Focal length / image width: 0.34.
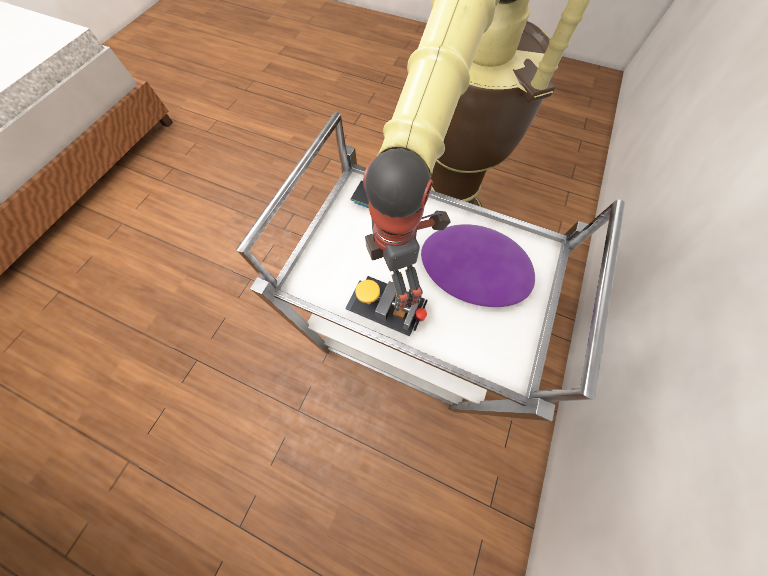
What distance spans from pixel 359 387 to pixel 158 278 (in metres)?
1.383

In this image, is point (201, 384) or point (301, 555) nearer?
point (301, 555)

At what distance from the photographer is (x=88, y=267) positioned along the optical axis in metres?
1.775

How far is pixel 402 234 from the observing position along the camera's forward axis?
1.397ft

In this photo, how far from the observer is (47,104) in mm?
1609

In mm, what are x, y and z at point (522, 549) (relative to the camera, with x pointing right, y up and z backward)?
(601, -1135, -1254)

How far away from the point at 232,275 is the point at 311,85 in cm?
176.5

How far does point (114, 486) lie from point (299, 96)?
2.741 metres

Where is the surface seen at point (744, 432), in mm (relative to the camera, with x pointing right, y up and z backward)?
(858, -344, -688)

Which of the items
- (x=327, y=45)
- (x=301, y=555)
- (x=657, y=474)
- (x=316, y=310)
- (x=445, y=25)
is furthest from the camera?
(x=327, y=45)

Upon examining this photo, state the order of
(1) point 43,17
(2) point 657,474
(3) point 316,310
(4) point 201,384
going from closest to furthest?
(3) point 316,310
(2) point 657,474
(4) point 201,384
(1) point 43,17

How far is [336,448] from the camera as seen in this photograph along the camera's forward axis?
4.599 ft

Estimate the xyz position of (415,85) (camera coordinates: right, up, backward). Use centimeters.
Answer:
(3.6, 23.3, -33.3)

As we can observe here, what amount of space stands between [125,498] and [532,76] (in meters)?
2.317

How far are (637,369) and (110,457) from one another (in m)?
2.336

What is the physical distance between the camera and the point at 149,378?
60.14 inches

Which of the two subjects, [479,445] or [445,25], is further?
[479,445]

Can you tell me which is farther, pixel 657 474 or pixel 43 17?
pixel 43 17

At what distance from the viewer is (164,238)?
1.852 meters

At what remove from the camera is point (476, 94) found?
0.853 m

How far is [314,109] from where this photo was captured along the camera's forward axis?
229.7 centimetres

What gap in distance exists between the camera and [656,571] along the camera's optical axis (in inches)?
29.64

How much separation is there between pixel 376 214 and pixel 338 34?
321.8cm
